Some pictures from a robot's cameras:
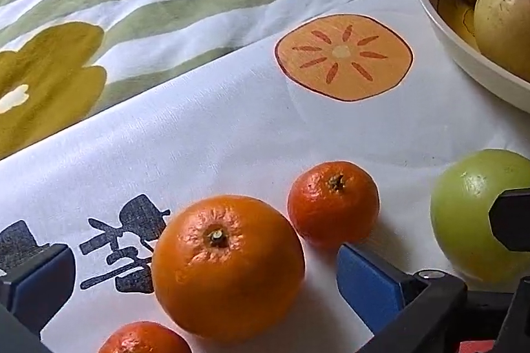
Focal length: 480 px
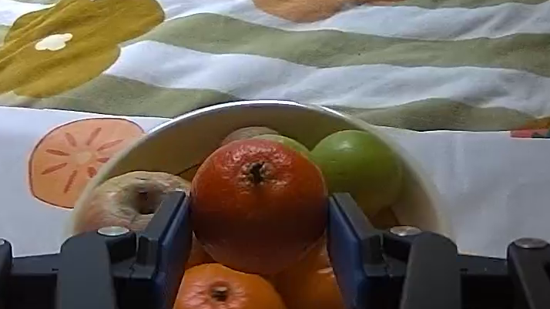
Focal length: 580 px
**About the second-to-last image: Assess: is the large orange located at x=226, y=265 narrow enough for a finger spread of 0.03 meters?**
no

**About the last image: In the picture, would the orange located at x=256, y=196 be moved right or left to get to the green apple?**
right

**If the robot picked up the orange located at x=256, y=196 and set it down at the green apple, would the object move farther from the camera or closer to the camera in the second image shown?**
farther

